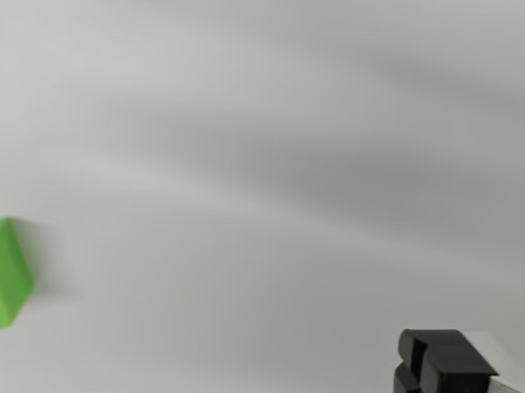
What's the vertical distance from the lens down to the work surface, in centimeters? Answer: 33.5
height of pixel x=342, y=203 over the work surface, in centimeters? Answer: 0.0
